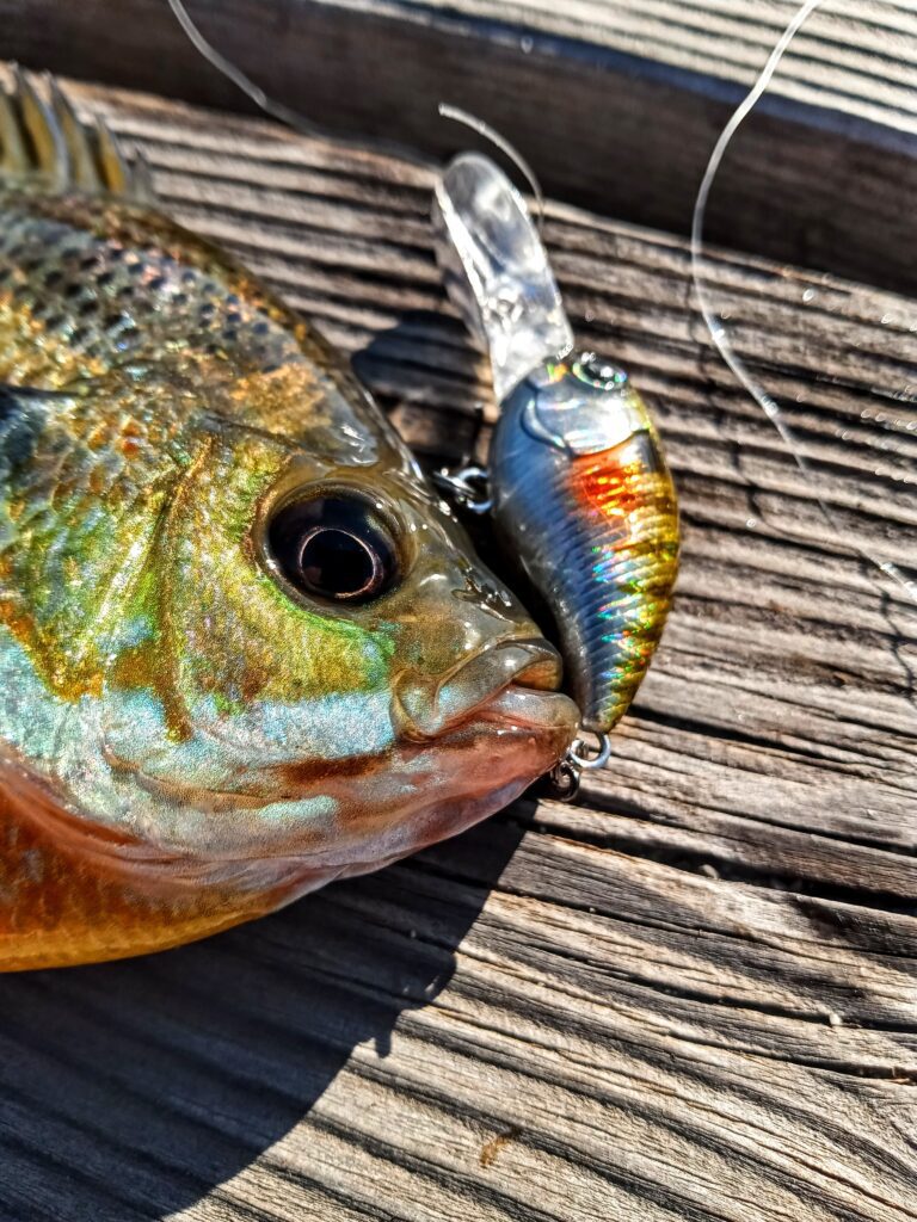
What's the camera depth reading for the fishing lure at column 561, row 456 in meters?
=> Roughly 0.112 metres.
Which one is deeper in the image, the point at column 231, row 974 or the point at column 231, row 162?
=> The point at column 231, row 162.
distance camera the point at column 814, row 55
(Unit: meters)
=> Roughly 0.149 metres.
